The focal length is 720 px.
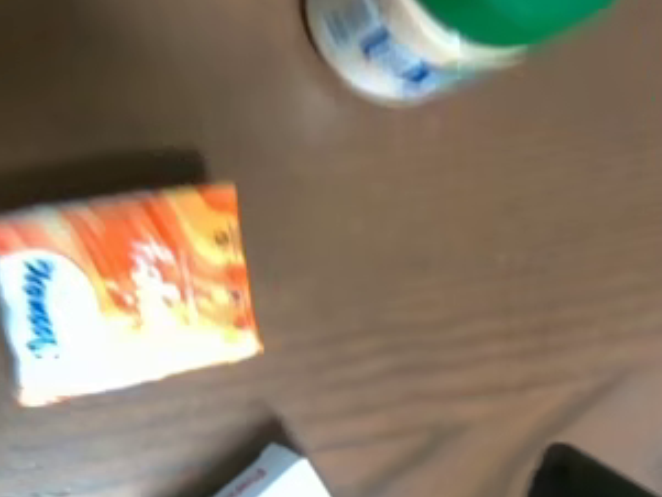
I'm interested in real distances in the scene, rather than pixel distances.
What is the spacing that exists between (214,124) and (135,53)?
35 mm

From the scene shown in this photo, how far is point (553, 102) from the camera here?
0.999ft

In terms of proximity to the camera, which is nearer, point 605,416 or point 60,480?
point 60,480

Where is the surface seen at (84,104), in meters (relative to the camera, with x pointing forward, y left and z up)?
(0.218, 0.078, 0.046)

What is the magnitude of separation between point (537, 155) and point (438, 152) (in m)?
0.046

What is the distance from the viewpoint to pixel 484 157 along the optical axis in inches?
11.31

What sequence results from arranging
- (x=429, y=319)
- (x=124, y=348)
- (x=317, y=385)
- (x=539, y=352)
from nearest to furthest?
(x=124, y=348), (x=317, y=385), (x=429, y=319), (x=539, y=352)

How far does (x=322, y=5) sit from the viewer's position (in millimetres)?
238

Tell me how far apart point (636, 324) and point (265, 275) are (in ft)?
0.539

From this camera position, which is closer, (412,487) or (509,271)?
(412,487)

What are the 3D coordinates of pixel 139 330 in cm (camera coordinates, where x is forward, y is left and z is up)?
(19.1, 5.3, -2.3)

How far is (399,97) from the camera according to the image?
25.7cm

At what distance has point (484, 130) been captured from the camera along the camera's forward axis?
0.288m

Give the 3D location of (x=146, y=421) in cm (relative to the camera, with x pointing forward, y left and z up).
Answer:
(22.1, 5.9, -5.5)

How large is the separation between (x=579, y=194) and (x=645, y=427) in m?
0.098

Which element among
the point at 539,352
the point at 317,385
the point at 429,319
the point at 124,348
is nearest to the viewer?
the point at 124,348

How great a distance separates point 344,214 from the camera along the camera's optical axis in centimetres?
25.8

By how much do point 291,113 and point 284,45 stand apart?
0.96 inches

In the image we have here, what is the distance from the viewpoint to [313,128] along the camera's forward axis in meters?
0.254

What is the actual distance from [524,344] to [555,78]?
0.109 m

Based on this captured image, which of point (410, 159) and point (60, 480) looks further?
point (410, 159)

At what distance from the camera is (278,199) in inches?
9.70

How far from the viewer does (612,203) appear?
1.030 ft
